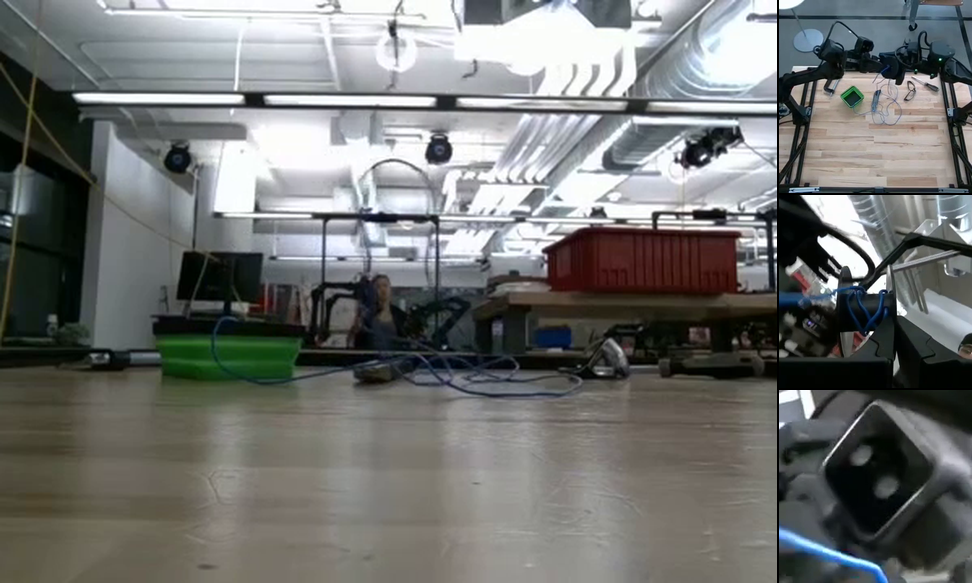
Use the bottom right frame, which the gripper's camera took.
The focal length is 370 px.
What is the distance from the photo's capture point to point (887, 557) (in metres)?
0.144

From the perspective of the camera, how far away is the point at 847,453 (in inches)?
5.94

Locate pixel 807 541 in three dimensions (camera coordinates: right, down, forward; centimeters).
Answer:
(-2.1, 1.7, 11.2)

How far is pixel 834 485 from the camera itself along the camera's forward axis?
0.149 m

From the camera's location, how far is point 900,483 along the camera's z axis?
0.466 feet

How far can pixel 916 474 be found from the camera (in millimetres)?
139

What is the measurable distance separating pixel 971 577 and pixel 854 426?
3.548m

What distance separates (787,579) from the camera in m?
0.109

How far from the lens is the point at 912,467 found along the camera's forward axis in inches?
5.54

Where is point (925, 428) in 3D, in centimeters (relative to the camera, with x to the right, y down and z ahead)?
(1.9, -2.2, 14.7)

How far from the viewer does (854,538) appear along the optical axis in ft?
0.466

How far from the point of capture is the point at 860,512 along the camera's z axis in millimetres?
146

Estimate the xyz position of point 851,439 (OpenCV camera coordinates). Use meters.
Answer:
(-0.010, -0.018, 0.150)

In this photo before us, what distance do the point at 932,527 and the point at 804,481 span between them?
2.01 inches
